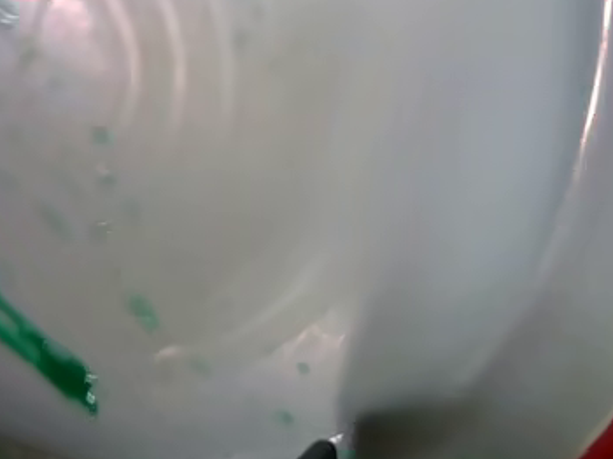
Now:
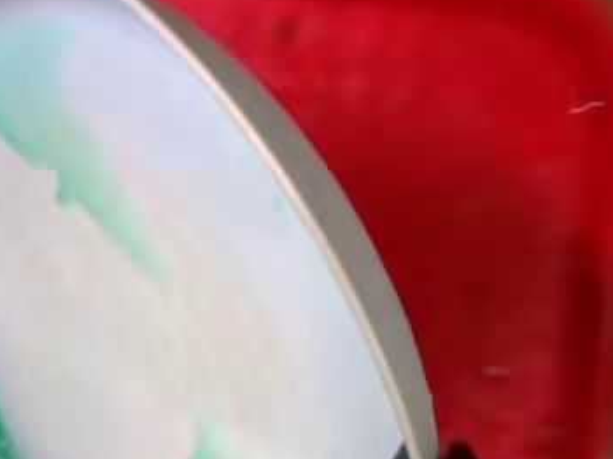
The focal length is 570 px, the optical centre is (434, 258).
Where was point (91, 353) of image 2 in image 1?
out of view
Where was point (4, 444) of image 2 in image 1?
out of view
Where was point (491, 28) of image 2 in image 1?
out of view
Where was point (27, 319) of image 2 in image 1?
out of view
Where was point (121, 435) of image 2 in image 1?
out of view
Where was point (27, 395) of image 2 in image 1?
out of view
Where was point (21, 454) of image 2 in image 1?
out of view
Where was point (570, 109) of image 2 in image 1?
out of view
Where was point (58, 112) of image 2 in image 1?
out of view
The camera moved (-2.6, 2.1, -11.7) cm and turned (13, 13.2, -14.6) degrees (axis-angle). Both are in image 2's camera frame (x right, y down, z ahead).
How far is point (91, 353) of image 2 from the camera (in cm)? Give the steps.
In image 1: out of view, so can't triangulate
Estimated depth ≈ 13.5 cm
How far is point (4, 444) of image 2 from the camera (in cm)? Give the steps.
In image 1: out of view, so can't triangulate
Estimated depth ≈ 15.4 cm
